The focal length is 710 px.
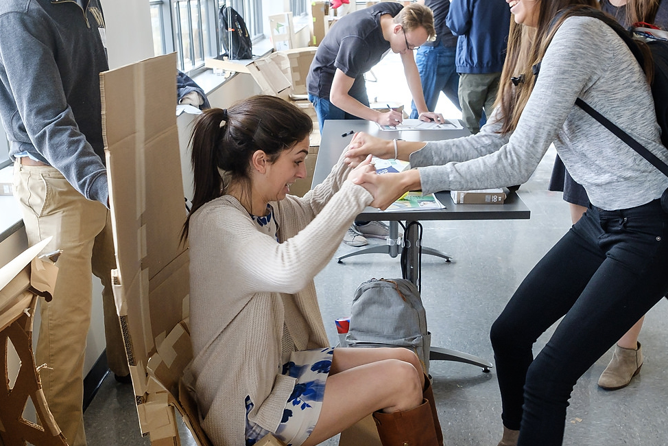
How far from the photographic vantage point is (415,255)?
103 inches

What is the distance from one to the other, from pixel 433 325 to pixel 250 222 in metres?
1.69

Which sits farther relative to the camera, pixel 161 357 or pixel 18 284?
pixel 161 357

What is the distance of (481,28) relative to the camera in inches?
167

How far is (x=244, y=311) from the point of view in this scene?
1.51 meters

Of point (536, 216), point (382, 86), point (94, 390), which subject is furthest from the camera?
point (382, 86)

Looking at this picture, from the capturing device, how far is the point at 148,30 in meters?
3.39

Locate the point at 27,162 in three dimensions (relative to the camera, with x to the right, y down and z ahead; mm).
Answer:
(-846, -168, 1938)

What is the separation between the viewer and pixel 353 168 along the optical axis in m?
1.85

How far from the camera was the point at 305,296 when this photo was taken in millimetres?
1743

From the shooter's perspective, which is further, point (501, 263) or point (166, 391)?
point (501, 263)

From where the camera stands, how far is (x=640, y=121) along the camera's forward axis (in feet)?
4.95

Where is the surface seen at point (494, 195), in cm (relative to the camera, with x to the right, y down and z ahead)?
(48, -8, 218)

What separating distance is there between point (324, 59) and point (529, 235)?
5.05ft

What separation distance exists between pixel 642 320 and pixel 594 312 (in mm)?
1668

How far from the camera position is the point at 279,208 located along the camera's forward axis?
1742mm

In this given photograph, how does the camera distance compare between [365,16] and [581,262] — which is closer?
[581,262]

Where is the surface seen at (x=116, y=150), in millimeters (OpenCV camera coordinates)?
(-391, -130, 1265)

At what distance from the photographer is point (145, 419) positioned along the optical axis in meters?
1.36

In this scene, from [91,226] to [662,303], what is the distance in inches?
101

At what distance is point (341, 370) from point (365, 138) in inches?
23.5

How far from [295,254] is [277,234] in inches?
12.2

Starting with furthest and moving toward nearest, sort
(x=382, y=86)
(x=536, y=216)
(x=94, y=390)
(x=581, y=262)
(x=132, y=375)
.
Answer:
(x=382, y=86) > (x=536, y=216) > (x=94, y=390) > (x=581, y=262) > (x=132, y=375)
